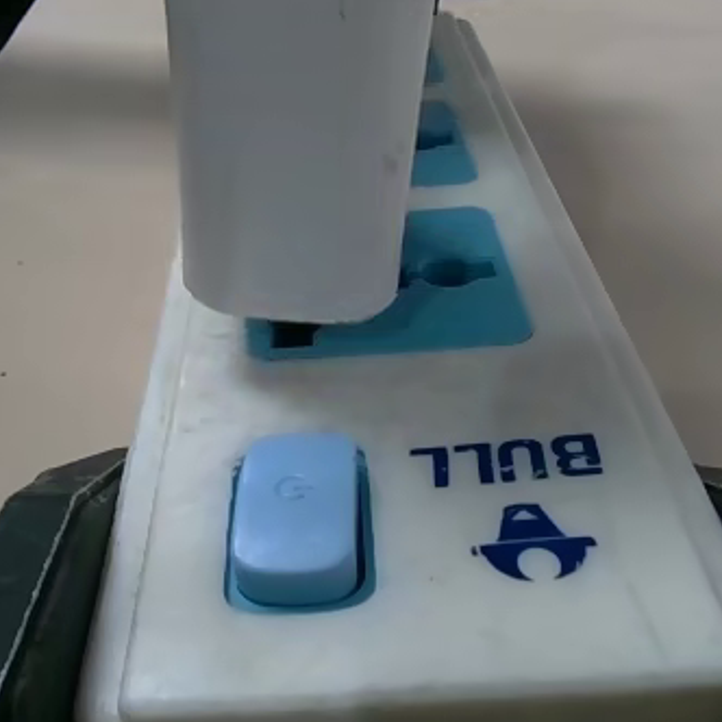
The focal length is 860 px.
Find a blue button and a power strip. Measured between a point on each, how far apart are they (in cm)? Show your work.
Blue button: at (292, 540), depth: about 6.7 cm
Power strip: at (559, 646), depth: about 6.3 cm
Difference in the image plane: about 2.1 cm
Depth difference = 6.7 - 6.3 = 0.4 cm
Distance = sqrt(difference in the image plane^2 + depth difference^2) = sqrt(2.1^2 + 0.4^2) = 2.1 cm
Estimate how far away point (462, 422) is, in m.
0.080
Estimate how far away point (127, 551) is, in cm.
7.2
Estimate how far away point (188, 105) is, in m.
0.073
